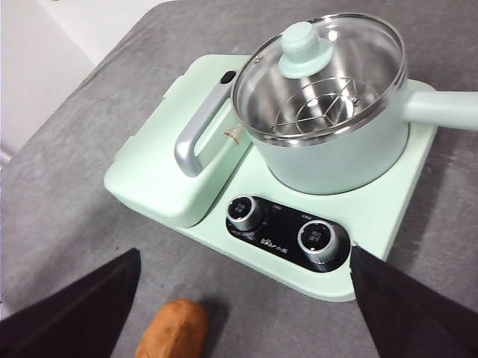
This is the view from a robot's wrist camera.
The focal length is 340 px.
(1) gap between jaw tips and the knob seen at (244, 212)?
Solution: Around 22 cm to the knob seen at (244, 212).
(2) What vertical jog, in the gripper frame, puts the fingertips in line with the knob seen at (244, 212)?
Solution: Go 8 cm down.
